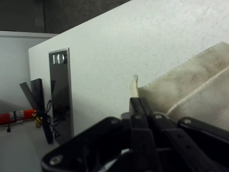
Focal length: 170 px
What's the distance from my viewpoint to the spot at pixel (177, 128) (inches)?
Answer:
4.3 inches
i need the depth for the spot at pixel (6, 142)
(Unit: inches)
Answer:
42.6 inches
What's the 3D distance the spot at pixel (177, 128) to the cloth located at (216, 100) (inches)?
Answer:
3.1 inches
